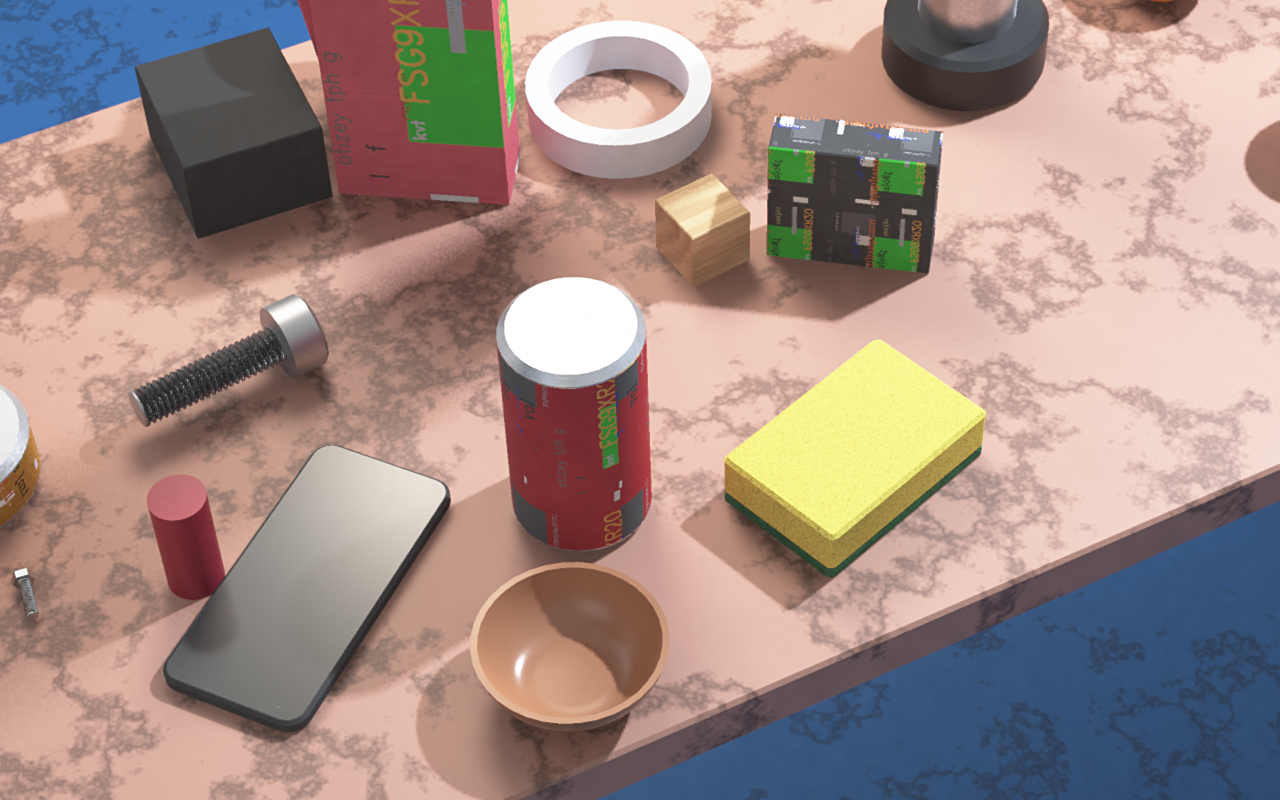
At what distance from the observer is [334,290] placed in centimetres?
133.5

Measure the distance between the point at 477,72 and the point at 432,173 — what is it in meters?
0.077

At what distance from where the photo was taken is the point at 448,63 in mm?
1304

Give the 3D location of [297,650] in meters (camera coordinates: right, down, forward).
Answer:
(-0.154, 0.112, 1.175)

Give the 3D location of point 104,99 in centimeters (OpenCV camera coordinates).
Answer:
(-48.1, -27.0, 234.9)

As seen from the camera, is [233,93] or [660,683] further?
[233,93]

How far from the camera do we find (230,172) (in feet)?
4.393

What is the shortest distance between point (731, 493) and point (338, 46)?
0.994 feet

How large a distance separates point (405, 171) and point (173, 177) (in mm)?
123

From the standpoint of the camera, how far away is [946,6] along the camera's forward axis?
1384 mm

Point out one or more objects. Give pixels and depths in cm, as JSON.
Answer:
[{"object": "bolt", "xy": [26, 591], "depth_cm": 120.2}, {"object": "can", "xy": [576, 412], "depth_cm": 114.1}]

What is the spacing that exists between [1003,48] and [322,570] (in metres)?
0.471

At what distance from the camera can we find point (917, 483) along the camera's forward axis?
1.215m

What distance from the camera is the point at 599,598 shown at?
118.0 centimetres

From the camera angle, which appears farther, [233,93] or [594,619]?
[233,93]

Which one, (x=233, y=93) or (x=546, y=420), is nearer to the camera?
(x=546, y=420)

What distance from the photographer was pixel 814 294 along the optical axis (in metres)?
1.325

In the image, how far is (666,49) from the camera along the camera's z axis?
1419 millimetres
